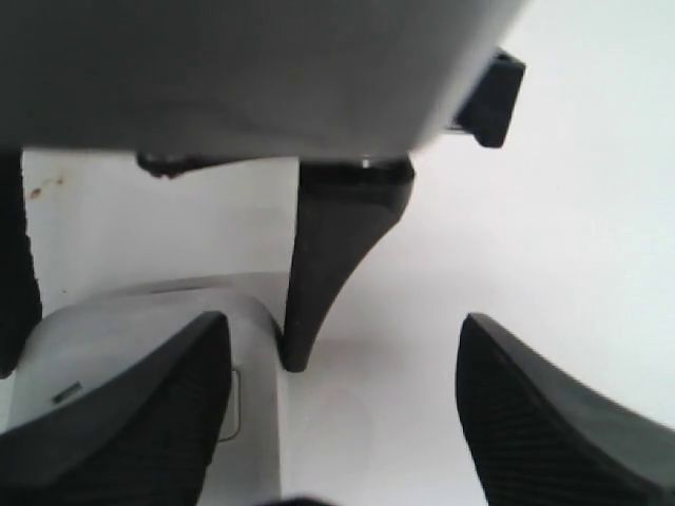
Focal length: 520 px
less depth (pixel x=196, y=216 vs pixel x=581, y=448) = Pixel x=581, y=448.
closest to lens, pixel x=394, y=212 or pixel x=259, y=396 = Pixel x=394, y=212.
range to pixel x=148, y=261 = 18.8cm.
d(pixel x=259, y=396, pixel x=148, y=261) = 7.5cm.
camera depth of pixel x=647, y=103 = 21.3cm.
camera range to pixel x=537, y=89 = 21.7cm.
